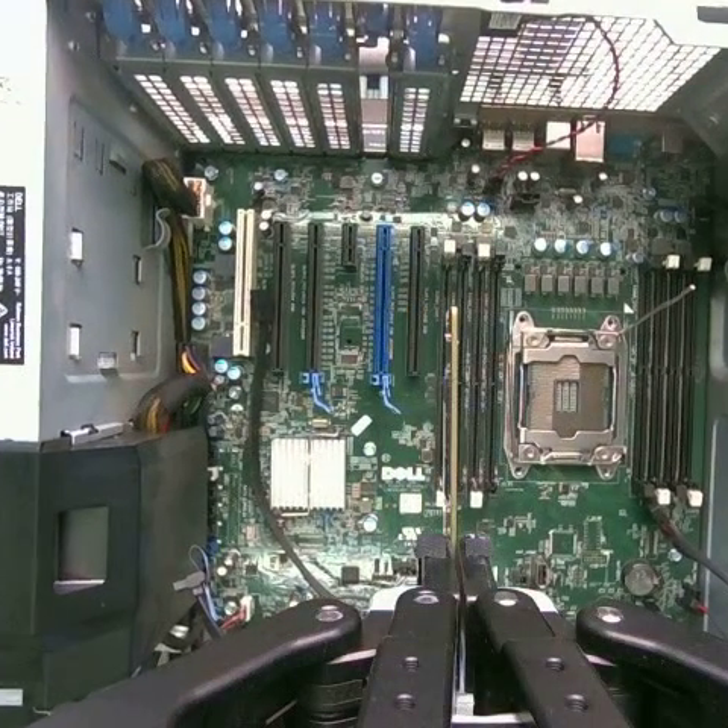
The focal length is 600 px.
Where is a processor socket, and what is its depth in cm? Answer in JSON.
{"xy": [564, 372], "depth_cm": 37.0}
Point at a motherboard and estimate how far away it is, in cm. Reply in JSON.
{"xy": [443, 291], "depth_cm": 36.4}
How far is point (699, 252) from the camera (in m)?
0.376
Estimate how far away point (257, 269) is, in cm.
35.7
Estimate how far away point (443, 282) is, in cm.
36.4
